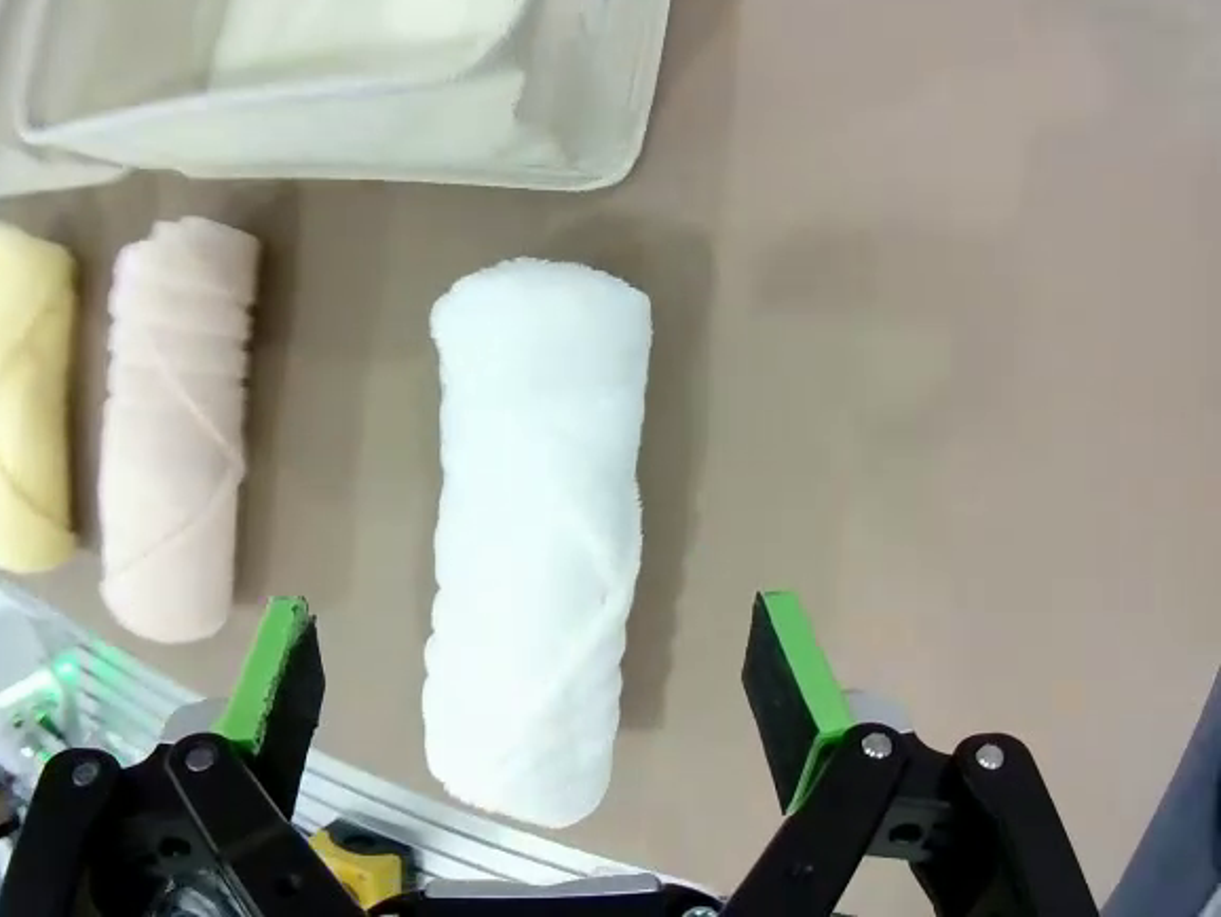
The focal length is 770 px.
The white towel at [535, 537] is approximately seventy-seven millimetres in width.
